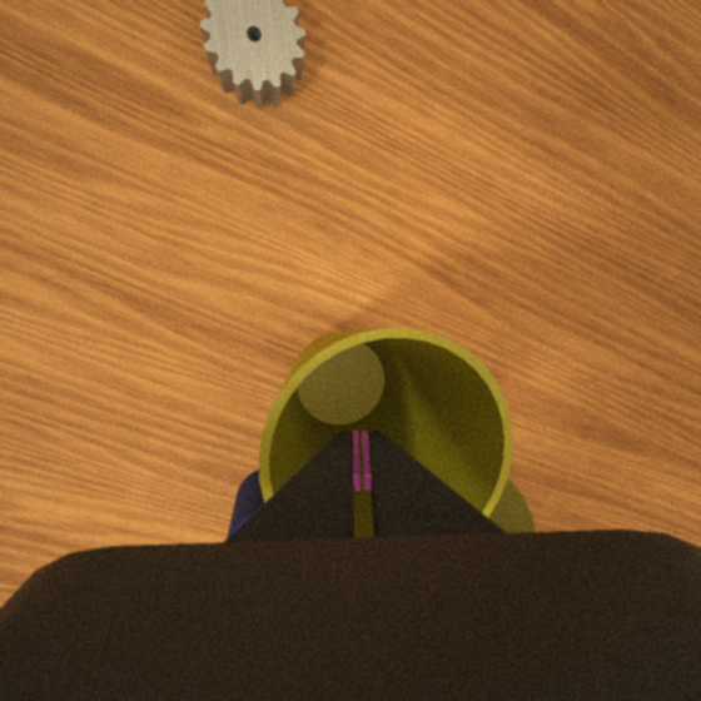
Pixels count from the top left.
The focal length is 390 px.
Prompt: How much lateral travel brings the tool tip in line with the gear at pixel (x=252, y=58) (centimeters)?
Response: left by 4.9

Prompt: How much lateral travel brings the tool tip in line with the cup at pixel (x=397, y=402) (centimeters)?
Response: right by 2.2

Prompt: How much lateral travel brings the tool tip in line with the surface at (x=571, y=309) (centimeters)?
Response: right by 13.9

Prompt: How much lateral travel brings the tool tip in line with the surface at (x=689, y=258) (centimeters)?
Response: right by 22.3

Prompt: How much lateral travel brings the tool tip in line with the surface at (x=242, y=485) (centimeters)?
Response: left by 6.6

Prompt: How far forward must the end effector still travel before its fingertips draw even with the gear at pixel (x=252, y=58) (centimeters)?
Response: 9.2

